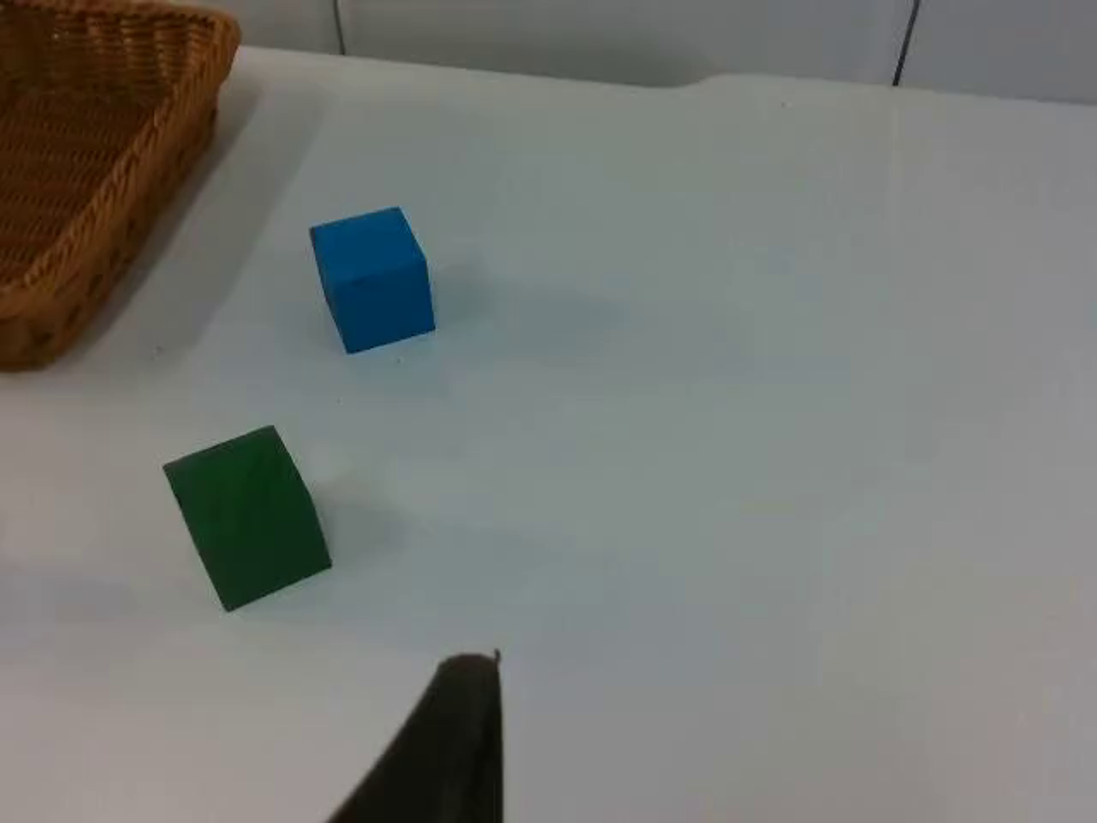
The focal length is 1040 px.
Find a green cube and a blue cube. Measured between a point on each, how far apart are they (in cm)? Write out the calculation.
Green cube: pixel (249, 513), depth ≈ 42.8 cm
Blue cube: pixel (371, 261), depth ≈ 53.0 cm
Difference across the image ≈ 12.5 cm
Depth difference = 53.0 - 42.8 = 10.2 cm
Straight-line distance = √(difference across the image² + depth difference²) = √(12.5² + 10.2²) = 16.1 cm
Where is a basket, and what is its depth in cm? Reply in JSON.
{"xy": [108, 81], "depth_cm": 69.4}
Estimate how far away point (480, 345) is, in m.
0.56
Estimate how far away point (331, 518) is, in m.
0.49
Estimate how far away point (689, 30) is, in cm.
72.1
